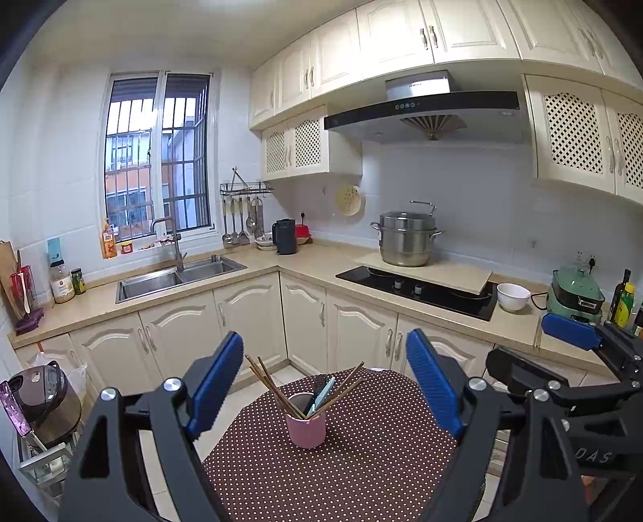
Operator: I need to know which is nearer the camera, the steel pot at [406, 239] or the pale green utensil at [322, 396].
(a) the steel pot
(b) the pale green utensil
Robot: (b)
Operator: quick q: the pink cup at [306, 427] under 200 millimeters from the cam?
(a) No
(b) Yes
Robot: (a)
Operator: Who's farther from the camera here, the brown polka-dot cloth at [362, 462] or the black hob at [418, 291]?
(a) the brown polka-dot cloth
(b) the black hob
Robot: (b)
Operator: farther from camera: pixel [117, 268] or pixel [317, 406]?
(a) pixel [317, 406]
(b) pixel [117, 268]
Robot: (b)
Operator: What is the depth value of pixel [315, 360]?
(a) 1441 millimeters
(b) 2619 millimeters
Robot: (a)
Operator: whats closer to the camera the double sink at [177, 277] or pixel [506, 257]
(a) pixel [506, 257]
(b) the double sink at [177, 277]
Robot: (a)
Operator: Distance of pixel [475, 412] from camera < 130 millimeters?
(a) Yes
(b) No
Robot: (a)
